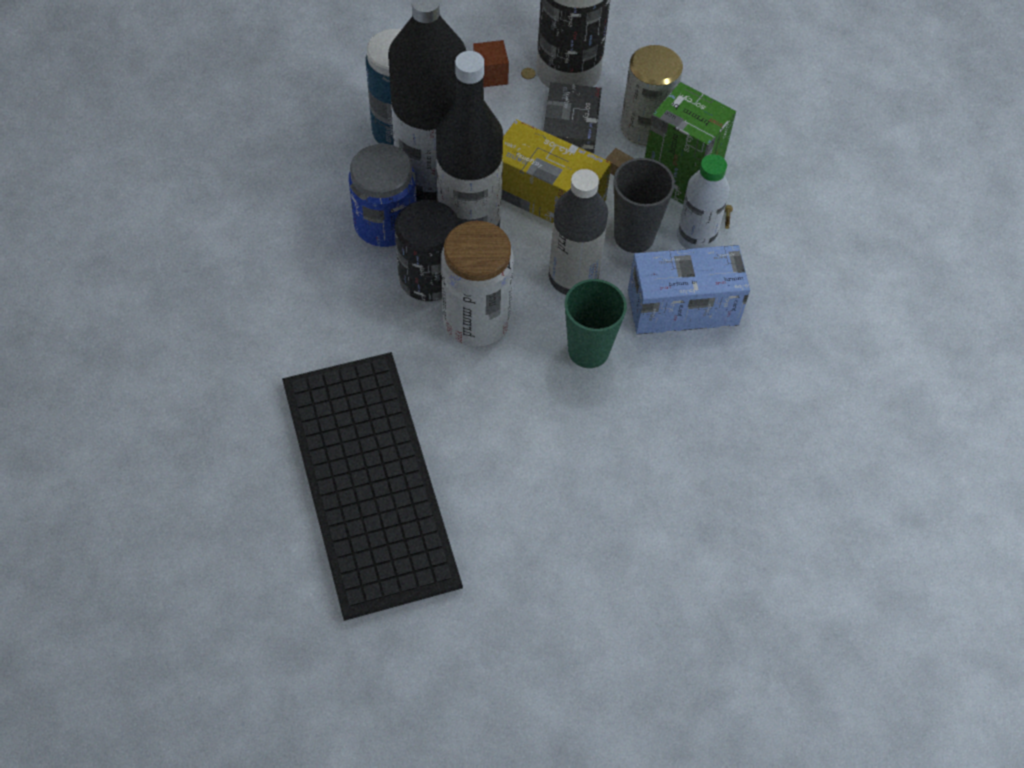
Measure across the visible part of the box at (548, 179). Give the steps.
Actual size ≈ 9.6 cm
Edges: (533, 213), (566, 142)
Size in pixels = sqrt((566 - 533)^2 + (213 - 142)^2) = 78 px
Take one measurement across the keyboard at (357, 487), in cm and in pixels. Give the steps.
Actual size ≈ 12.9 cm
Edges: (313, 499), (427, 469)
Size in pixels = sqrt((427 - 313)^2 + (499 - 469)^2) = 118 px
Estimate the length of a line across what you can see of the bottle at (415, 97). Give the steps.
Actual size ≈ 6.9 cm
Edges: (391, 93), (451, 104)
Size in pixels = sqrt((451 - 391)^2 + (104 - 93)^2) = 61 px
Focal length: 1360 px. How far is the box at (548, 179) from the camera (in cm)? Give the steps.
Distance from the camera = focal length * actual size / size in pixels = 1360 * 9.6 / 78 = 167.4 cm
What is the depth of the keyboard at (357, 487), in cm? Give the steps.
Distance from the camera = focal length * actual size / size in pixels = 1360 * 12.9 / 118 = 148.7 cm
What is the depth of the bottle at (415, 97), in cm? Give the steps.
Distance from the camera = focal length * actual size / size in pixels = 1360 * 6.9 / 61 = 153.8 cm
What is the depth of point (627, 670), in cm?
141.8
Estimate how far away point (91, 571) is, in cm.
145.5
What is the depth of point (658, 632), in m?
1.439
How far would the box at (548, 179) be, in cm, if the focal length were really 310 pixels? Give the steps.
Distance from the camera = focal length * actual size / size in pixels = 310 * 9.6 / 78 = 38.2 cm
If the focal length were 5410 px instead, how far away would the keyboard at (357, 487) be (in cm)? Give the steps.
Distance from the camera = focal length * actual size / size in pixels = 5410 * 12.9 / 118 = 591.4 cm
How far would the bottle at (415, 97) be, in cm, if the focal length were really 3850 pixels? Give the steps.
Distance from the camera = focal length * actual size / size in pixels = 3850 * 6.9 / 61 = 435.5 cm
